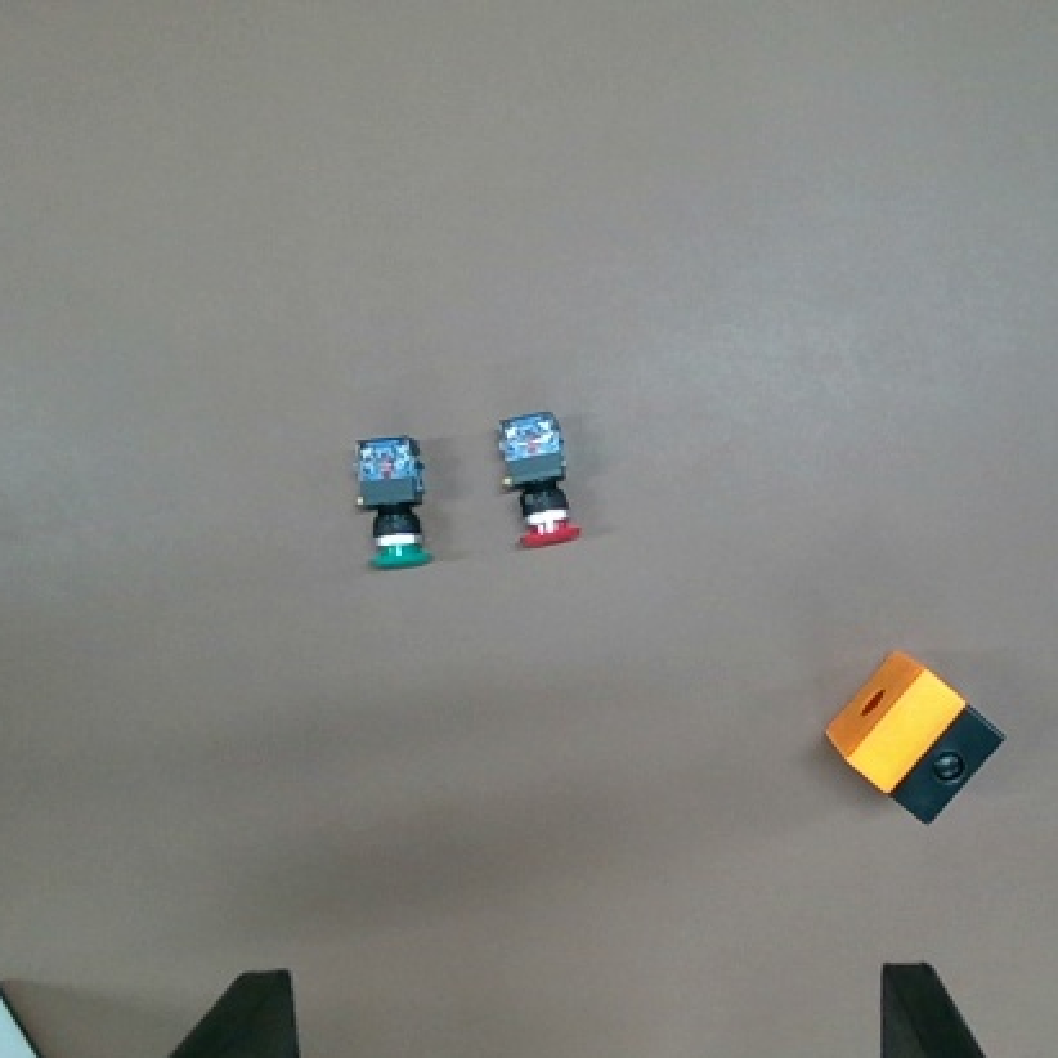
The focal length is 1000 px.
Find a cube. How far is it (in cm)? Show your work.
Location: (909, 732)
Endpoints: (860, 691), (966, 782)
Apparent size = sqrt((966 - 860)**2 + (782 - 691)**2) = 140 px
Physical size ~ 8.6 cm
Depth = focal length * physical size / apparent size = 1000 * 8.6 / 140 = 61.4 cm
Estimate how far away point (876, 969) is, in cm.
68.5
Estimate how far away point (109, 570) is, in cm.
64.2
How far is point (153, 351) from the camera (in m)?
0.624
